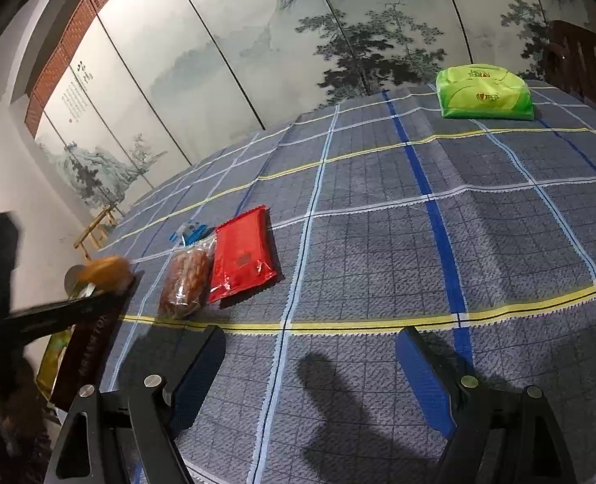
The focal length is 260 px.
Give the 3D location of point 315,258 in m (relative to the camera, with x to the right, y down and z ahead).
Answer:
(0.013, 0.012, 0.191)

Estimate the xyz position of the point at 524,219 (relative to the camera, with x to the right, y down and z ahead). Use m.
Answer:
(0.158, -0.020, 0.126)

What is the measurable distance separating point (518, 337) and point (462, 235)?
0.08 metres

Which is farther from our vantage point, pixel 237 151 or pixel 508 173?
pixel 237 151

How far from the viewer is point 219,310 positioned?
197 mm

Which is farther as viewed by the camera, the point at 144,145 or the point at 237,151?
the point at 144,145

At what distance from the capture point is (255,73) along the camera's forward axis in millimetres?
906

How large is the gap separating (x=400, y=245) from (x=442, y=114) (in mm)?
238

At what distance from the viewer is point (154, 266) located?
1.053 feet

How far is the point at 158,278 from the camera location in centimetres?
28.9

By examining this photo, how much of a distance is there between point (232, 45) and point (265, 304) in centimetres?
111.4

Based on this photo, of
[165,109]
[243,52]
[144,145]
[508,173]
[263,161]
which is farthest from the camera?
[144,145]

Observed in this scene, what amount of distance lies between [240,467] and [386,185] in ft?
0.80

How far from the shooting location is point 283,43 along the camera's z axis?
2.573 feet

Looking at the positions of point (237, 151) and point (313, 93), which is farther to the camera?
point (313, 93)

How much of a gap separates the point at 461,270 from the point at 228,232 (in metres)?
0.21

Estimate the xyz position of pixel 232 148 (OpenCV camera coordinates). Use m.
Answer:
(-0.164, -0.233, 0.592)

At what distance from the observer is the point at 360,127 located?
1.138 feet

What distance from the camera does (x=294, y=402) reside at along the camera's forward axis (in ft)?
0.39

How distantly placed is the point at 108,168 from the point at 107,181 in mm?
129

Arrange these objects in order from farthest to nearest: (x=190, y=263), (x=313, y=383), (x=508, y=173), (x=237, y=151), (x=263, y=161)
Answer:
(x=237, y=151) → (x=263, y=161) → (x=190, y=263) → (x=508, y=173) → (x=313, y=383)

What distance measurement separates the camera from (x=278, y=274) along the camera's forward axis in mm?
196

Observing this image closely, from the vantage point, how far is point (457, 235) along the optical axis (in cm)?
14.7
